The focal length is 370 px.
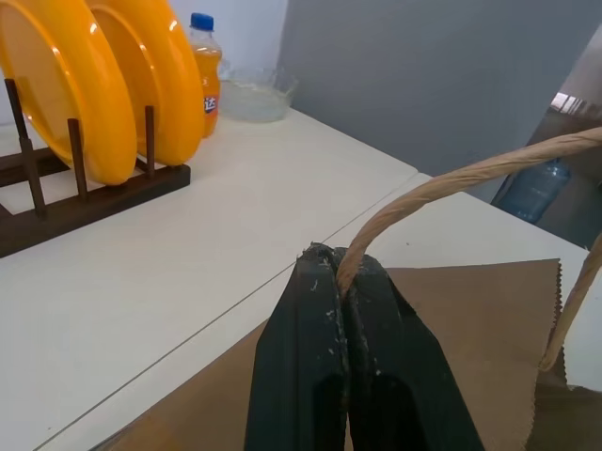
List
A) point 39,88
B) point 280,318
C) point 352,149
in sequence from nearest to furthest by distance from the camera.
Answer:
point 280,318
point 39,88
point 352,149

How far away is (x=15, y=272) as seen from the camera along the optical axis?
0.287 meters

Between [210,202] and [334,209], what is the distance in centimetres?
14.6

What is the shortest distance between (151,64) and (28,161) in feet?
0.419

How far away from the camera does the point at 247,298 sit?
1.022 feet

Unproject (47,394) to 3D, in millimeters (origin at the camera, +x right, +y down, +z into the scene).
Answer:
(-153, 100, 221)

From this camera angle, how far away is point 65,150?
34.8cm

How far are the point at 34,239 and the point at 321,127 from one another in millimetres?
477

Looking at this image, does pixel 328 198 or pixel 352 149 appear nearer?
pixel 328 198

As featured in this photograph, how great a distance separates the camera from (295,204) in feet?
1.445

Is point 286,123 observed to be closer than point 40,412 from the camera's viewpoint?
No

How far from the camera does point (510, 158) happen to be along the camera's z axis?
0.210ft

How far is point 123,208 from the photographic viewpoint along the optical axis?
36.4 cm

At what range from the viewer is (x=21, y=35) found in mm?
280

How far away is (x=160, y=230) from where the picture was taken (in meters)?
0.356

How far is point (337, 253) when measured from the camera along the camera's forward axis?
0.086 metres

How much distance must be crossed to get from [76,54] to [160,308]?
0.196 metres

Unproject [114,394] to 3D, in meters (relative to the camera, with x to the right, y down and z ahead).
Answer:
(-0.116, 0.104, 0.229)

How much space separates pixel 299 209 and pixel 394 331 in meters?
0.371

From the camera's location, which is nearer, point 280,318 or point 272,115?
point 280,318

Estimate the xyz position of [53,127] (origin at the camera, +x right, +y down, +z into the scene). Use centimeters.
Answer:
(-22.7, -9.3, 33.6)

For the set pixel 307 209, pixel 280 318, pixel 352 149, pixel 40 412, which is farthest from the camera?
pixel 352 149

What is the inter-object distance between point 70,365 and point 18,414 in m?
0.035
